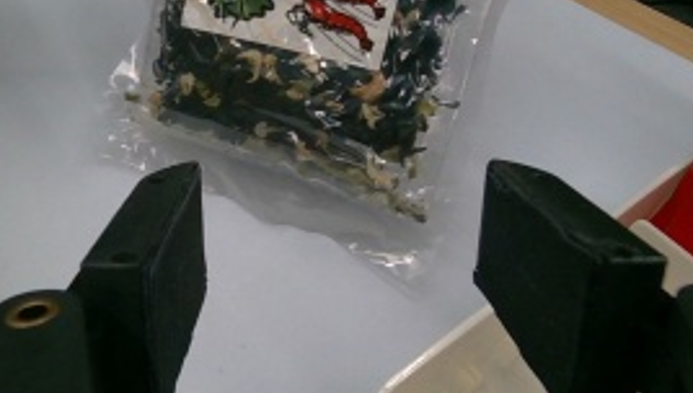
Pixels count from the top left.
Looking at this photo, what's the depth of point (386, 252)? Around 28.0 cm.
Is the gap between the camera and point (526, 89) smaller than 80 cm? Answer yes or no. yes
Depth check: is point (575, 107) in front of point (257, 213) from the camera's point of view? Answer yes or no. no
Compute the norm of the vector from point (575, 107) to point (526, 89). Around 3.1 cm, point to point.
Tell me the distance between the camera and point (19, 190). About 28.5 cm from the camera.
